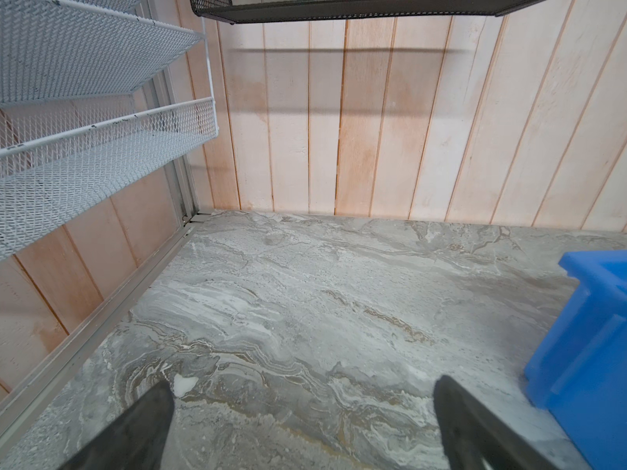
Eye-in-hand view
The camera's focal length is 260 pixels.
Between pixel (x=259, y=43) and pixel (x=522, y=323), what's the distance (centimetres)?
They're about 45.8 centimetres apart.
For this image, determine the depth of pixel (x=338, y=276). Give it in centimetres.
Looks like 33.6 centimetres.
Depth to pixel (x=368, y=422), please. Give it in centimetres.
19.8 centimetres.
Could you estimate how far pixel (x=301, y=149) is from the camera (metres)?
I'd estimate 0.437 metres.
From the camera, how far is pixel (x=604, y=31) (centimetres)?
The depth is 34.6 centimetres.
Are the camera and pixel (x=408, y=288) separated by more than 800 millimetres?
no
